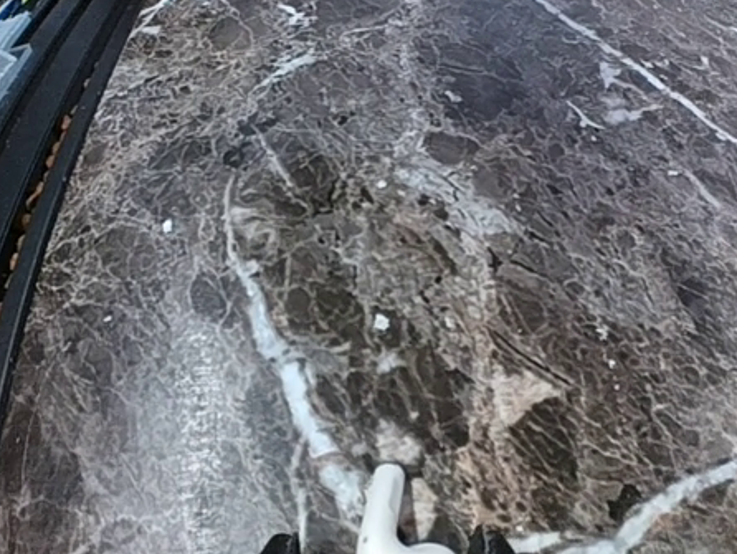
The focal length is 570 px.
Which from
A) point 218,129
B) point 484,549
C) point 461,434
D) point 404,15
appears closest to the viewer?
point 484,549

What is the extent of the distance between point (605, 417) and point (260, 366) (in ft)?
0.257

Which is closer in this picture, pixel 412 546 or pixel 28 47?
pixel 412 546

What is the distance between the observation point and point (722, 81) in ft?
0.638

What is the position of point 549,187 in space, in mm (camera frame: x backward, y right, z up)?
(-158, 53, 26)

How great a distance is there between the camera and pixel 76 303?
142 millimetres

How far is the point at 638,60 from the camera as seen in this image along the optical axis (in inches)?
8.01

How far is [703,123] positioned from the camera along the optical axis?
6.94 inches

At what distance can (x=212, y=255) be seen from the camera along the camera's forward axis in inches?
5.89

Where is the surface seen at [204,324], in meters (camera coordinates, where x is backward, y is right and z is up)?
(-0.135, -0.040, -0.012)

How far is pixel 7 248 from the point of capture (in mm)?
162

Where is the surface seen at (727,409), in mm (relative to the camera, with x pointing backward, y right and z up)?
(-110, 83, -31)

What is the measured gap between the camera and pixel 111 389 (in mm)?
125

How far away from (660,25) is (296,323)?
0.220m

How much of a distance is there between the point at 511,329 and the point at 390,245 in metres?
0.039

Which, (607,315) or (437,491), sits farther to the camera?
(607,315)

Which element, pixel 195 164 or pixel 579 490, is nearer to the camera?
pixel 579 490

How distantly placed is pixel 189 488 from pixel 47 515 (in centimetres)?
3.6

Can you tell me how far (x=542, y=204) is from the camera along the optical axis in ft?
0.506

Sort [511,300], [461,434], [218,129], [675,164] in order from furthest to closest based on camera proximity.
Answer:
[218,129] → [675,164] → [511,300] → [461,434]

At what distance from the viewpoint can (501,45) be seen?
212 millimetres

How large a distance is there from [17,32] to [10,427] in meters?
0.258

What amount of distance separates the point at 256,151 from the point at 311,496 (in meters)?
0.112
